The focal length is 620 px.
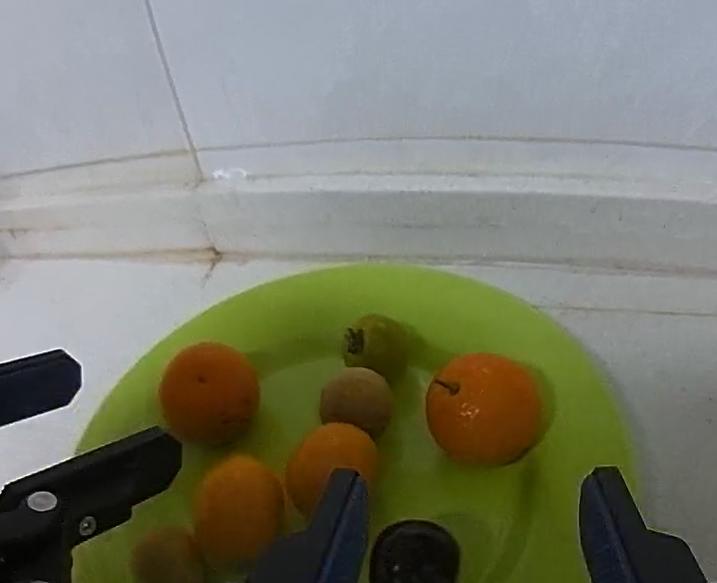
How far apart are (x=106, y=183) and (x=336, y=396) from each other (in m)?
0.235

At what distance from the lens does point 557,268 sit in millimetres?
288

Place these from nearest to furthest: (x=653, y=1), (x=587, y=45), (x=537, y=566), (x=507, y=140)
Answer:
1. (x=537, y=566)
2. (x=653, y=1)
3. (x=587, y=45)
4. (x=507, y=140)

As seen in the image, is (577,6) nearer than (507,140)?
Yes

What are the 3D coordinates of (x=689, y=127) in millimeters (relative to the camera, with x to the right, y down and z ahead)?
(142, -75, 236)

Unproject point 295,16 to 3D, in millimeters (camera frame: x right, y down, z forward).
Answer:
(-33, -124, 260)

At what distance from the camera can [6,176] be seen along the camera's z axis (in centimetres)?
39.2

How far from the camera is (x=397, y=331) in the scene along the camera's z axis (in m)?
0.241

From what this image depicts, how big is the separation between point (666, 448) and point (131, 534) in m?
0.206

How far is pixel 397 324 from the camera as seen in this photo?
244 millimetres

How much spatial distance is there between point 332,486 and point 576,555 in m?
0.097

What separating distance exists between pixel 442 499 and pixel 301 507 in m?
0.050

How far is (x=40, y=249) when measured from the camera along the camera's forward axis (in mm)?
407

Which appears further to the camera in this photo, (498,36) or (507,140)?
(507,140)

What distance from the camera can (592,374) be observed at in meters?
0.212

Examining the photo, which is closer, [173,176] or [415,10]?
[415,10]

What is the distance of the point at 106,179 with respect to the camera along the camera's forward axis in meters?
0.362

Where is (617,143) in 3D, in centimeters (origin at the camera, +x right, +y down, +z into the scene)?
(11.4, -6.8, 25.4)

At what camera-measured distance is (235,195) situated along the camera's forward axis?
0.324 m

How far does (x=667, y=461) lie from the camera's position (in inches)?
7.85

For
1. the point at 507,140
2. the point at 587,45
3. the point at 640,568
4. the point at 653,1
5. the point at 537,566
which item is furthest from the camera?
the point at 507,140

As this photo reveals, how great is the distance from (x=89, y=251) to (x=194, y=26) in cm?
18.3

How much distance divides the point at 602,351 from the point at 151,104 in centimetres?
26.3
